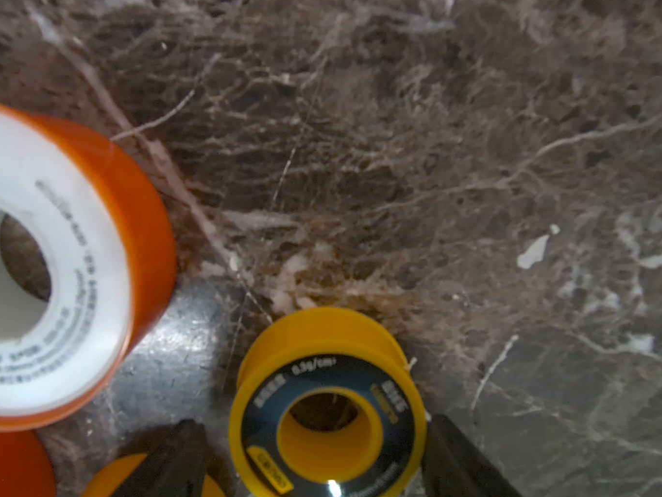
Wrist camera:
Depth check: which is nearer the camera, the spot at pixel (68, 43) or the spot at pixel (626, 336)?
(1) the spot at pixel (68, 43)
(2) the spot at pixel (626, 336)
1
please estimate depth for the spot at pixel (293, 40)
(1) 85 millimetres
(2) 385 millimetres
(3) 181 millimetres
1
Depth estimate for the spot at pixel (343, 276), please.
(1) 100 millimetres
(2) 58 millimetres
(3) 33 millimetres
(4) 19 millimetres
1
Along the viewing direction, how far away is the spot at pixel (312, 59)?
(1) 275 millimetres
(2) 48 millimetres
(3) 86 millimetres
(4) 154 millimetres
3
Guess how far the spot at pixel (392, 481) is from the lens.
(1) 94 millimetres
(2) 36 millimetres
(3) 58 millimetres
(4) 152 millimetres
1
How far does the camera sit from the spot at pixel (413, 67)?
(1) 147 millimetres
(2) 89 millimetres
2
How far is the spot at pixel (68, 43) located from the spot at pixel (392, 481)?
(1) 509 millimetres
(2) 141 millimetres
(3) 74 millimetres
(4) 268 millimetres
2
